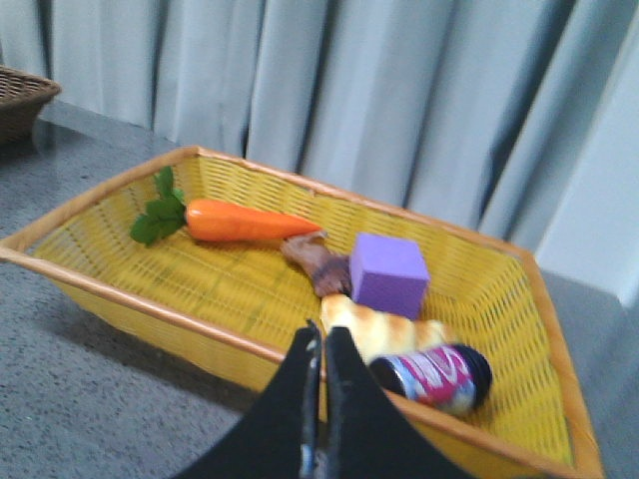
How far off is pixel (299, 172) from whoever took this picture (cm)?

72 cm

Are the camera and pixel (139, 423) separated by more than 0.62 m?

No

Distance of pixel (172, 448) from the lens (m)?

0.30 m

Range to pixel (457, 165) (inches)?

26 in

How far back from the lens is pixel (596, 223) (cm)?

62 cm

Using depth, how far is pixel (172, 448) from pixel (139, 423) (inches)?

1 in

